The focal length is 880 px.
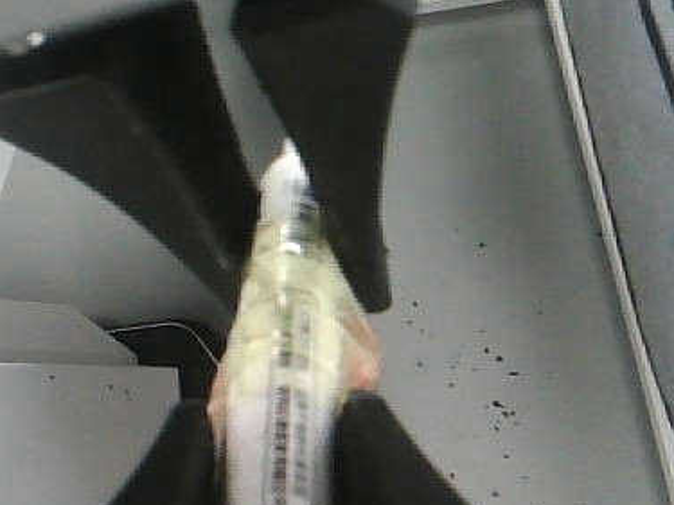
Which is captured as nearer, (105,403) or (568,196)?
(105,403)

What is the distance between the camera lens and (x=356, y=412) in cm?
10.9

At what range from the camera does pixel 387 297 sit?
156mm

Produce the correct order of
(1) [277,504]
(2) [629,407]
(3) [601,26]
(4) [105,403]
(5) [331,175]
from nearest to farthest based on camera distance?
(1) [277,504] < (5) [331,175] < (3) [601,26] < (4) [105,403] < (2) [629,407]

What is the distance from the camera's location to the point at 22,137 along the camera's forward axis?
11.4 centimetres

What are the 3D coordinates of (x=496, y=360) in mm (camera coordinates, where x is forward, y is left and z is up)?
(1089, -193, -130)

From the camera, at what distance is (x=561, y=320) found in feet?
3.601

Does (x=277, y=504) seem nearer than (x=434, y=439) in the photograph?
Yes

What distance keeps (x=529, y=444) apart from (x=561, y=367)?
10.0 cm

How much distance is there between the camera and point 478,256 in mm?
1128

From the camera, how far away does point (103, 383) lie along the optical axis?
757mm

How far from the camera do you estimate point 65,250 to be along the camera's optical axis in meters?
1.155

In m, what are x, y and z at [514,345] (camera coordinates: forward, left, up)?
(1.092, -0.215, -0.113)

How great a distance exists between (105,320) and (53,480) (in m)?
0.482

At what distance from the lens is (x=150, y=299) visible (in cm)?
113.0

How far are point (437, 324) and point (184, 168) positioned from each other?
995 mm

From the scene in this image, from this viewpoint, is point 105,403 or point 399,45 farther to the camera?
point 105,403

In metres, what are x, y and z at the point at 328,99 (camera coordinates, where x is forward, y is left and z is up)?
(0.113, 0.001, 0.020)

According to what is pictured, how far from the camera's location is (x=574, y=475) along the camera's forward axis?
1.046 m

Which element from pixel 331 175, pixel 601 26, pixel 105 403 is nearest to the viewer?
pixel 331 175

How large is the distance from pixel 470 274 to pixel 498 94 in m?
0.253

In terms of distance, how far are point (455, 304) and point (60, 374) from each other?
1.823 feet

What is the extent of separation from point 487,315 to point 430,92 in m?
0.314
